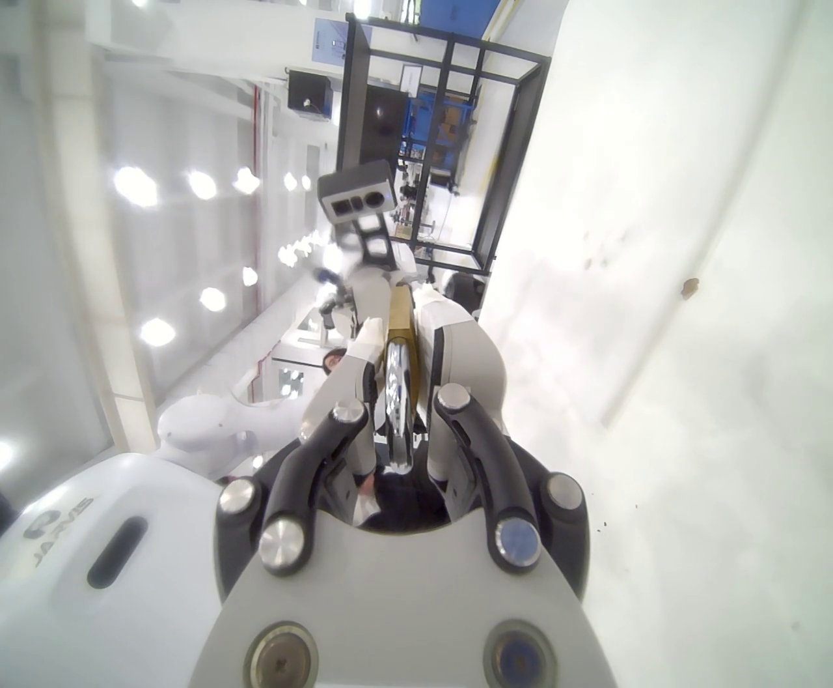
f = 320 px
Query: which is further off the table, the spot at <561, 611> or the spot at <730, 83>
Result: The spot at <561, 611>.
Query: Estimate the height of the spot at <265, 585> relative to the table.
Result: About 19.8 centimetres.
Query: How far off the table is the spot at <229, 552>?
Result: About 20.8 centimetres.
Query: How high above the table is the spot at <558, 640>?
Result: About 15.0 centimetres.
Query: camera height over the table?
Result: About 18.5 centimetres.
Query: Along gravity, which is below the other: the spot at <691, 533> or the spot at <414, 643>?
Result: The spot at <691, 533>.
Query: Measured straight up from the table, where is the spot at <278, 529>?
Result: About 19.9 centimetres.
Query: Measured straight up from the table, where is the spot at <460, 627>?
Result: About 16.6 centimetres.
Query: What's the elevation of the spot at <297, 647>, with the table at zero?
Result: About 19.0 centimetres.
